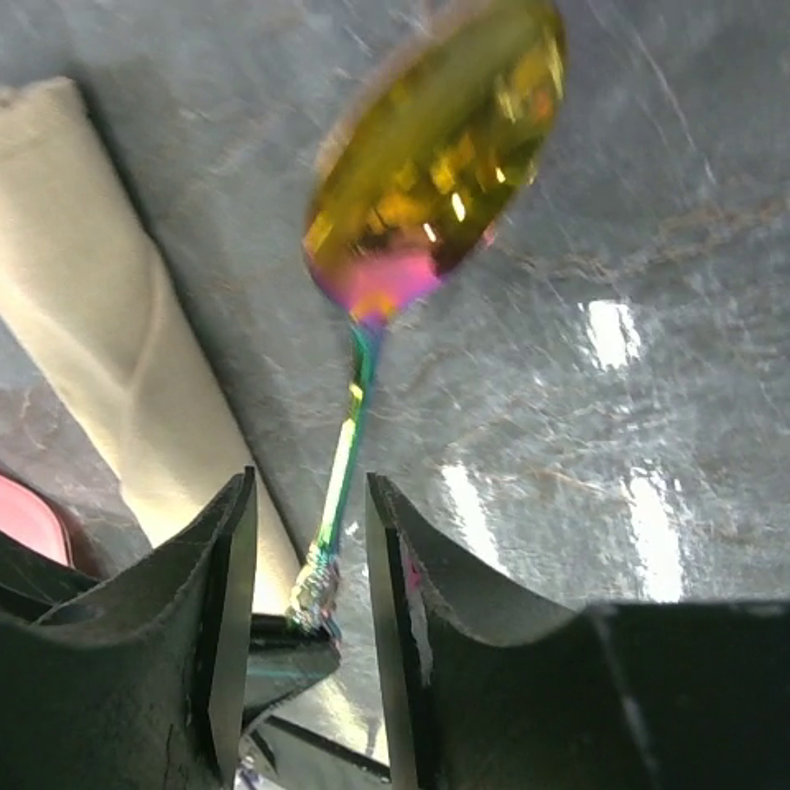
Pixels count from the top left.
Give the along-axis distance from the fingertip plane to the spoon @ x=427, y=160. 2.7 cm
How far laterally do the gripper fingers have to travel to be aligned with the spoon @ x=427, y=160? Right: 2.2 cm
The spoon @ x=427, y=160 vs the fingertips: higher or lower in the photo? Higher
